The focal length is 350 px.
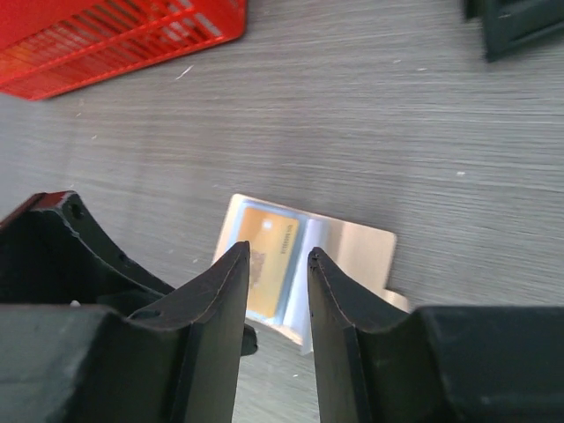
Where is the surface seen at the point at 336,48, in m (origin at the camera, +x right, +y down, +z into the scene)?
(0.047, -0.145, 0.306)

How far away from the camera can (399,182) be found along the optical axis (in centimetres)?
26.5

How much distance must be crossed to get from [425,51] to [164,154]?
0.276 m

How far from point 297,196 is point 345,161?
0.167ft

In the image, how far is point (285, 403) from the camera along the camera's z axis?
28.1 cm

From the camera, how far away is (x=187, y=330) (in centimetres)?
5.6

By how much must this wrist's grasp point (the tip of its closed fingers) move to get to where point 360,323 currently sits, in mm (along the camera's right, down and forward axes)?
(18, 5, -80)

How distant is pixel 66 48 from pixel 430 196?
388 mm

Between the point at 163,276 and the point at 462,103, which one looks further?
the point at 163,276

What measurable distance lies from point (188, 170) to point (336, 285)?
0.977 feet

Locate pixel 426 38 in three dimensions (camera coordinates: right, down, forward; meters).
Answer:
(0.114, -0.137, 0.272)

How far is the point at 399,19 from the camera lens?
0.284m

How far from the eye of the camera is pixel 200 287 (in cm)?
9.4

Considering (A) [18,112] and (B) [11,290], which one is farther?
(A) [18,112]

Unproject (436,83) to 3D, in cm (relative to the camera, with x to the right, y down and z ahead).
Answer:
(11.8, -9.8, 26.3)

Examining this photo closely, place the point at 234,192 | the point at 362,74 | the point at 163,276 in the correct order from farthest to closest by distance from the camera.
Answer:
the point at 163,276 → the point at 234,192 → the point at 362,74

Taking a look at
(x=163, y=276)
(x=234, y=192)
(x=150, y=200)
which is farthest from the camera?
(x=150, y=200)

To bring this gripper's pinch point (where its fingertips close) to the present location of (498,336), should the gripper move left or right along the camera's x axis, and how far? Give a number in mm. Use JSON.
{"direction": "right", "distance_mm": 24}

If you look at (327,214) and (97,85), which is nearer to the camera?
(327,214)

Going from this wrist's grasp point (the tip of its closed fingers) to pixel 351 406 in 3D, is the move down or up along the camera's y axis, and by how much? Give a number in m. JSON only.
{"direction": "down", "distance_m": 0.020}

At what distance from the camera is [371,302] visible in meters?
0.085

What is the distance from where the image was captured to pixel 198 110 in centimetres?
37.0

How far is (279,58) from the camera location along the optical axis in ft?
1.090

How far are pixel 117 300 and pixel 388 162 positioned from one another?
211mm

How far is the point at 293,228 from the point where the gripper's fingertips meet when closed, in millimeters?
144

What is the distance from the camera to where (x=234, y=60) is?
0.357 meters

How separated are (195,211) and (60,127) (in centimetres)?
28.6
